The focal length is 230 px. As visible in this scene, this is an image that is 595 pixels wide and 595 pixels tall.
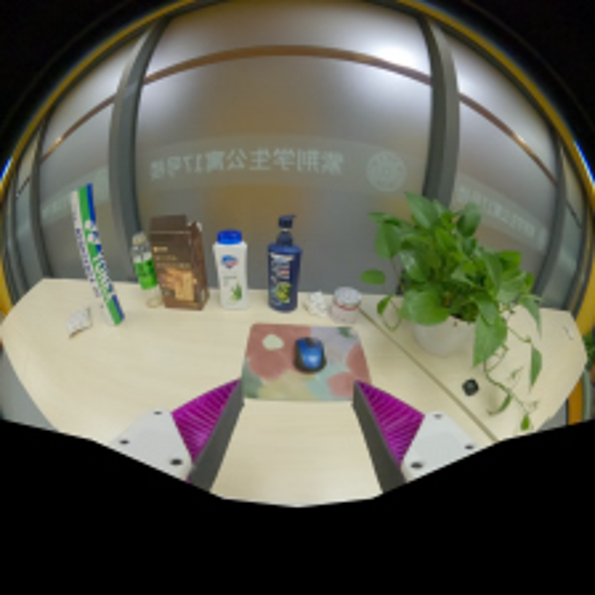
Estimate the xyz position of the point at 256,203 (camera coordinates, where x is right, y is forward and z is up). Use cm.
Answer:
(-12.1, 63.1, 27.2)

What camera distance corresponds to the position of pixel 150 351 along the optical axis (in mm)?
443

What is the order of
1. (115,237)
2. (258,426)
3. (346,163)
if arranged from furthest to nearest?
(115,237), (346,163), (258,426)

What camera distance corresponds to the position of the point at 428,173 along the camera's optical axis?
53.4 centimetres

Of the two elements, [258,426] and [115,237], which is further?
[115,237]

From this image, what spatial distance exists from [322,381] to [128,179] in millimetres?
821

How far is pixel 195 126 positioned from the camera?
48.2 cm

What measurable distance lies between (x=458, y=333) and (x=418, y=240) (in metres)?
0.23

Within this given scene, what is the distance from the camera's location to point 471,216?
14.96 inches

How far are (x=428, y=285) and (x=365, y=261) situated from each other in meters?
0.35

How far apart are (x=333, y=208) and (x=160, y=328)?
575 millimetres

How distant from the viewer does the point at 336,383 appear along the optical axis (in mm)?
425

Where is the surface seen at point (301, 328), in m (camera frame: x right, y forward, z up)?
(0.009, 0.551, -0.074)

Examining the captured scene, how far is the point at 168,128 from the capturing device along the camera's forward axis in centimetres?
47.4

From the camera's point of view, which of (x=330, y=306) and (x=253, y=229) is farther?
(x=253, y=229)

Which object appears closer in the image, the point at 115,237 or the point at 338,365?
the point at 338,365

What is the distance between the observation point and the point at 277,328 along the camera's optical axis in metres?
0.55

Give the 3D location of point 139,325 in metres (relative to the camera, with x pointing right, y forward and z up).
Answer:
(-0.419, 0.507, -0.076)

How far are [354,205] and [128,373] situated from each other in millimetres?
729

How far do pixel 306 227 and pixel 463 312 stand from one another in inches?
19.17

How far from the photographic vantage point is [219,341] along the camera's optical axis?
1.636 ft

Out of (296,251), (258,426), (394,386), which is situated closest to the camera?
(258,426)

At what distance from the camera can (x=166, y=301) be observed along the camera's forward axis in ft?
1.84
